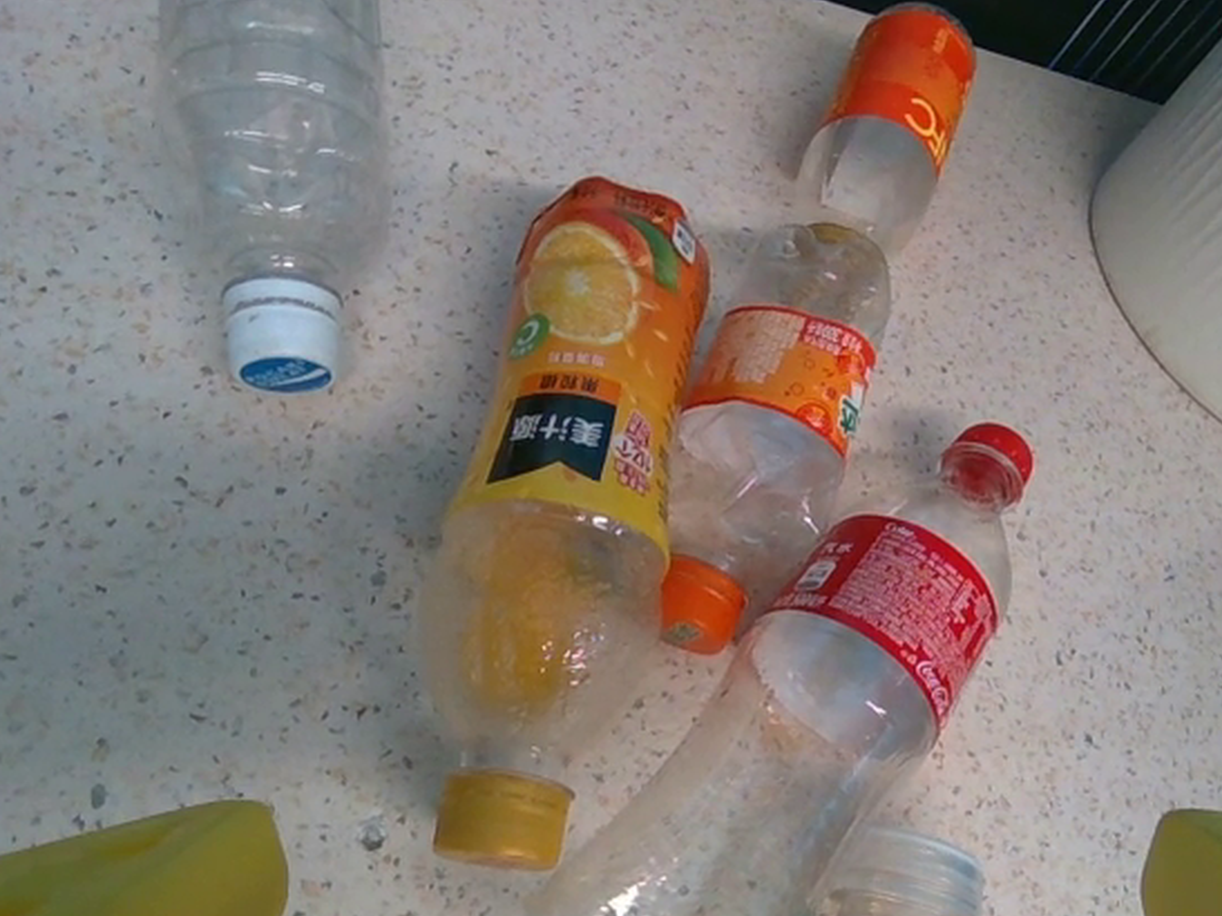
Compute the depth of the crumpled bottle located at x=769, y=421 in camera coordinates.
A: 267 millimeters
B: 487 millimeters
A
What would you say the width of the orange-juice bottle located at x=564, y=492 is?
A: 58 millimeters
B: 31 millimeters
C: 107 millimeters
A
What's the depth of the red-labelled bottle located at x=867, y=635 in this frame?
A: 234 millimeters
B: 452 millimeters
A
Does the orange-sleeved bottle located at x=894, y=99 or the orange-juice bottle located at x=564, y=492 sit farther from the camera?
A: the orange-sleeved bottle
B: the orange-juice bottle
A
